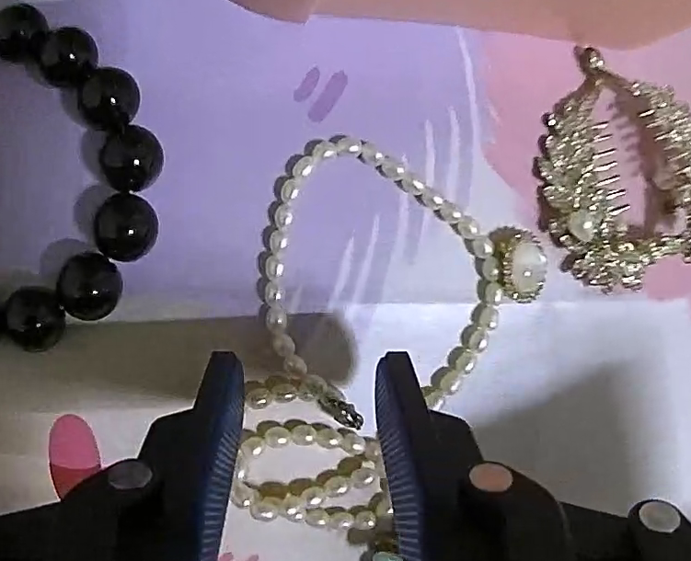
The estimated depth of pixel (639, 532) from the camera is 6.9 cm.
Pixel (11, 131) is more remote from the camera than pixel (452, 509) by 3.9 cm.
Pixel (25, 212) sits 12.0 cm from the camera.
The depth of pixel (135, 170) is 11.7 cm.
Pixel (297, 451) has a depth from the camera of 13.9 cm.
